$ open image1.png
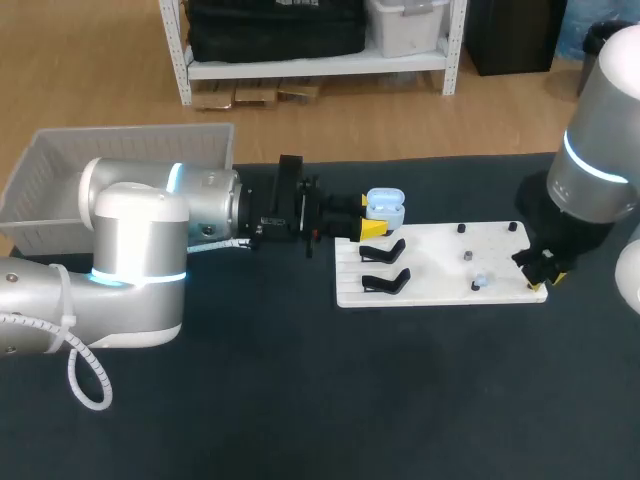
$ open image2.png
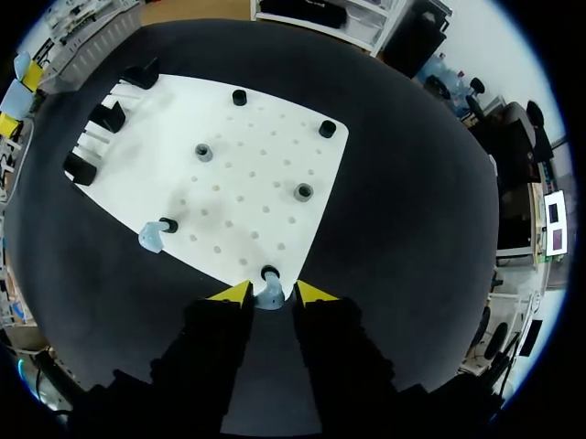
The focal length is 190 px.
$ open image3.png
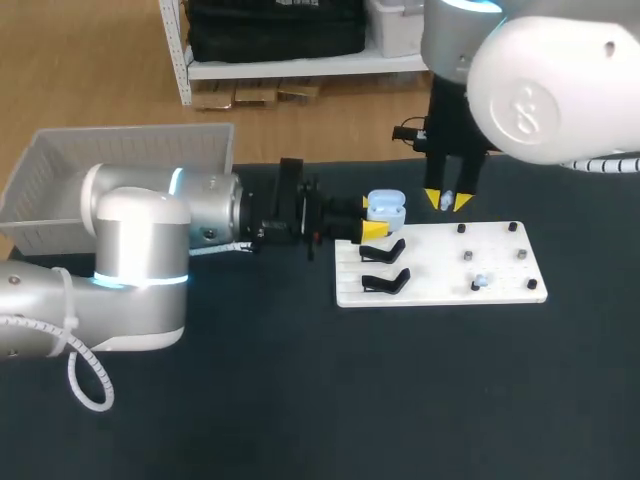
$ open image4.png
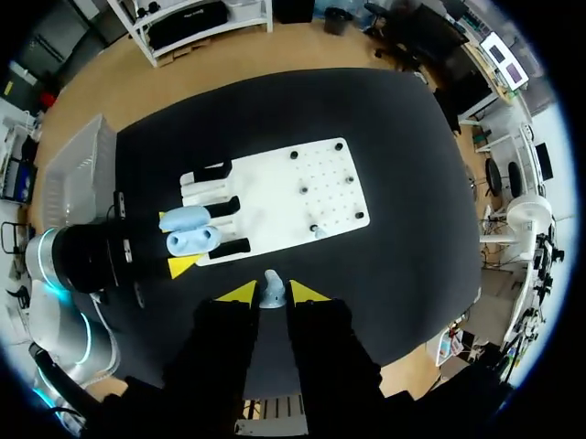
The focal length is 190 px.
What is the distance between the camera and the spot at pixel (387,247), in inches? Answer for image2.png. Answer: 5.9
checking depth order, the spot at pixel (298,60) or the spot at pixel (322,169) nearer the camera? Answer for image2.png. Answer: spot at pixel (322,169)
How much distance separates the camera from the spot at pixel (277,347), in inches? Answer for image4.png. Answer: 11.3
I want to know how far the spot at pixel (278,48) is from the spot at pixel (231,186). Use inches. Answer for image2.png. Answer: 7.6
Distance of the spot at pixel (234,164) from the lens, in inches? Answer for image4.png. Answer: 12.1
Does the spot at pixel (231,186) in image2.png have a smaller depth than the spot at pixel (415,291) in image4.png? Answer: Yes.
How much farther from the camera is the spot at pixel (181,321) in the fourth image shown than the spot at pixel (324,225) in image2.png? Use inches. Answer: 5.4
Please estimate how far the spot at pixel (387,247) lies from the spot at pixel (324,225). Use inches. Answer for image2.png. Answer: 2.5
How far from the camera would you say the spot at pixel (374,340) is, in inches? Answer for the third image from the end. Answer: 5.3
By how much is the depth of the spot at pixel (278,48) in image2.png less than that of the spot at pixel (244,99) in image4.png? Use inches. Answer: 5.9
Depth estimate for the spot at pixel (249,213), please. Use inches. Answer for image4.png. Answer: 11.8
